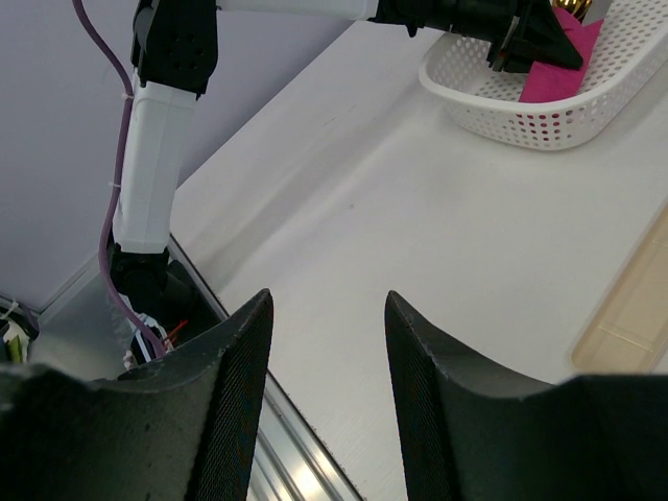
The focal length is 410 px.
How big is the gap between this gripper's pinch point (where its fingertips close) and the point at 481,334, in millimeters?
278

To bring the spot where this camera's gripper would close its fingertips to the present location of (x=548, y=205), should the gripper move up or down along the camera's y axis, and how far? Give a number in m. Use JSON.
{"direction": "up", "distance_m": 0.065}

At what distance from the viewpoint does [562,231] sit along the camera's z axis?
40.0 centimetres

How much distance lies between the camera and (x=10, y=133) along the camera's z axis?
62.4cm

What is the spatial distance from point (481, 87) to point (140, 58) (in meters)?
0.43

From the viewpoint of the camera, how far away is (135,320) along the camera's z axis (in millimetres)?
533

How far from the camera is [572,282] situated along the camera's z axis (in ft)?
1.21

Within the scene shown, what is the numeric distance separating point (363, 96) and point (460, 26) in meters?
0.23

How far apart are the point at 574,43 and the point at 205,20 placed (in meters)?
0.41

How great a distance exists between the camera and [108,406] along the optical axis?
45 millimetres

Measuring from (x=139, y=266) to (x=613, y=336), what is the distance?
47.9cm

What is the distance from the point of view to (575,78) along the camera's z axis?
46.6 centimetres

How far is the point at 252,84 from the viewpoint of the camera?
2.664 feet

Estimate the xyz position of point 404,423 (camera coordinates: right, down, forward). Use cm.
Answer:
(1.7, 4.3, 10.2)

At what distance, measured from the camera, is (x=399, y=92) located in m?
0.64

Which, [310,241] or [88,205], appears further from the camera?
[88,205]

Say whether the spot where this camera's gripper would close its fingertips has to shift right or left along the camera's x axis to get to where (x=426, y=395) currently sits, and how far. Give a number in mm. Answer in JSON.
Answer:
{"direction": "right", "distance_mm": 20}

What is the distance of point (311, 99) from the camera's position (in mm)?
745

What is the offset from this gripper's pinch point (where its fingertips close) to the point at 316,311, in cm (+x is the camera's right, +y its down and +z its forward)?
(-1.9, 5.5, 33.4)

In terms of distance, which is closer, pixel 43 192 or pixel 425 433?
pixel 425 433

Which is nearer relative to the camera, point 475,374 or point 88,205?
point 475,374

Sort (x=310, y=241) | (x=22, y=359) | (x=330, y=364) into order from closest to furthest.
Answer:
(x=330, y=364), (x=310, y=241), (x=22, y=359)

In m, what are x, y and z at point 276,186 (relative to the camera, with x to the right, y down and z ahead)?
(-0.095, -0.101, 0.651)

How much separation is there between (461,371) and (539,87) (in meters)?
0.50

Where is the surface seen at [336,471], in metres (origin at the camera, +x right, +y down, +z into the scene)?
(0.001, 0.205, 0.376)

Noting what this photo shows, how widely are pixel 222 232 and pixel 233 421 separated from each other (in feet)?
1.93

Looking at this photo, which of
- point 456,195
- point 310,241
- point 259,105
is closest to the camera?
point 456,195
